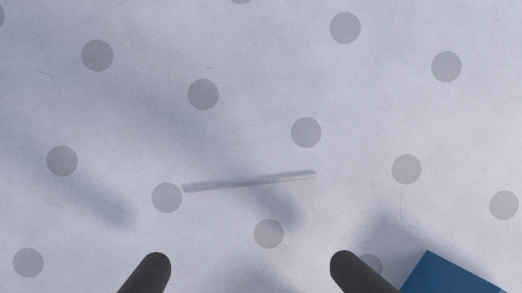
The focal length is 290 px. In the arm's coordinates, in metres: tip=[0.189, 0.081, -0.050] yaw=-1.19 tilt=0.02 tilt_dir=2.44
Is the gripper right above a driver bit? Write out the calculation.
Driver bit: pixel (251, 182)
Going straight down, the gripper lands at: (247, 245)
Gap right in the image ~ 0.001 m
Gap up in the image ~ 0.035 m
Image right, in the arm's axes = (cos(yaw), sin(yaw)) = (cos(-1.19), sin(-1.19)) = (0.372, -0.928)
Image up, in the arm's axes = (-sin(yaw), cos(yaw)) = (0.928, 0.372)
Move = gap right * image right + gap up * image up = 0.001 * (0.372, -0.928) + 0.035 * (0.928, 0.372) = (0.033, 0.012) m
Target = tip + move = (0.189, 0.081) + (0.033, 0.012) = (0.222, 0.093) m
Length of the move = sqrt(0.033**2 + 0.012**2) = 0.035 m
Lined up (within 0.02 m)? 0.035 >= 0.02, so no
